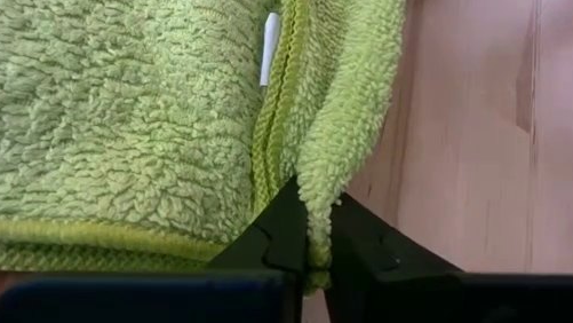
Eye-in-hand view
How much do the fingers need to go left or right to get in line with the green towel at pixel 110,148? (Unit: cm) left 5.4
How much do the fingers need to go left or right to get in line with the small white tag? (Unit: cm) left 1.3
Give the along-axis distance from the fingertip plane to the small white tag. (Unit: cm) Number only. 2.7
